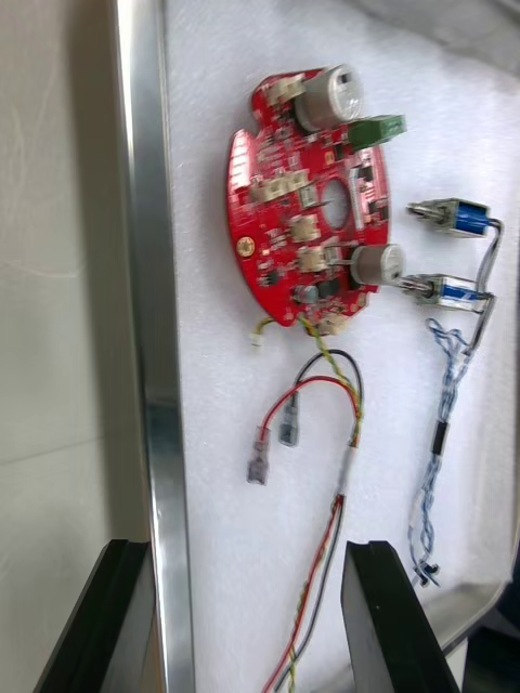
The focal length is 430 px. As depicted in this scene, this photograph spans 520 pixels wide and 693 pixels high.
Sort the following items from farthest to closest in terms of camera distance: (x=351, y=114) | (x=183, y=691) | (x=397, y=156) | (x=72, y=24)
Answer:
1. (x=397, y=156)
2. (x=183, y=691)
3. (x=351, y=114)
4. (x=72, y=24)

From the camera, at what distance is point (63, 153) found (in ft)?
0.397

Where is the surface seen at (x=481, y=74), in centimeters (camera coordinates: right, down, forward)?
(11.9, -14.1, 21.9)

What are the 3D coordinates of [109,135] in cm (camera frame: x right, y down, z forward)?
(-4.2, -6.3, 12.6)

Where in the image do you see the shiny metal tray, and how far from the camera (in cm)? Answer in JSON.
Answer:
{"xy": [146, 324], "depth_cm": 12.0}

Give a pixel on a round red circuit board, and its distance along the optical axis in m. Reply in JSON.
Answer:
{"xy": [309, 227], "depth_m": 0.150}

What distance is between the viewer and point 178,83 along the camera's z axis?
135mm

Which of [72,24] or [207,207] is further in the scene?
[207,207]

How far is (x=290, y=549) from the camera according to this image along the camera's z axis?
8.16 inches

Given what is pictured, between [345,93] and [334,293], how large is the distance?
0.069m

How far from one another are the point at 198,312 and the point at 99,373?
0.133ft

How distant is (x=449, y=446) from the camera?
10.85 inches

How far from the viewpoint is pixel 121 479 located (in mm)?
150

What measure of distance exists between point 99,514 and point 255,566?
0.084 metres

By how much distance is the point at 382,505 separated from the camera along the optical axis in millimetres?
242

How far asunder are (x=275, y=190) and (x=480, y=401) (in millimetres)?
225

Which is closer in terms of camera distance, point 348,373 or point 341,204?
point 341,204

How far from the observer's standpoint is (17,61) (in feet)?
0.364

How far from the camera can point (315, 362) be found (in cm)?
19.3
